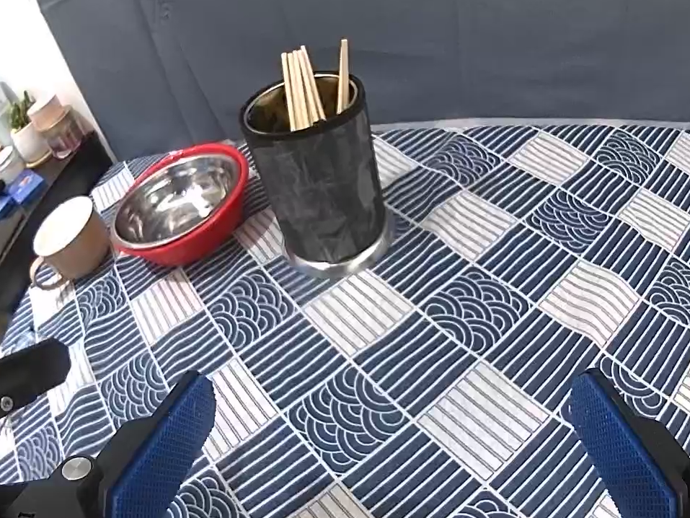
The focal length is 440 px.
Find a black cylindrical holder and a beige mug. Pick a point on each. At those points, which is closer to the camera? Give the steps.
Black cylindrical holder: pixel (317, 172), depth ≈ 34.1 cm
Beige mug: pixel (73, 244), depth ≈ 43.0 cm
Compare the depths: 34.1 < 43.0
Answer: black cylindrical holder
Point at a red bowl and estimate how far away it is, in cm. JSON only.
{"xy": [189, 247], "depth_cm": 41.9}
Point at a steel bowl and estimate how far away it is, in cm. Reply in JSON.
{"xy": [177, 198], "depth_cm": 50.5}
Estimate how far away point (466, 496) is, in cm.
27.5
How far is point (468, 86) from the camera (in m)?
0.52
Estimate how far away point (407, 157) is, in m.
0.53
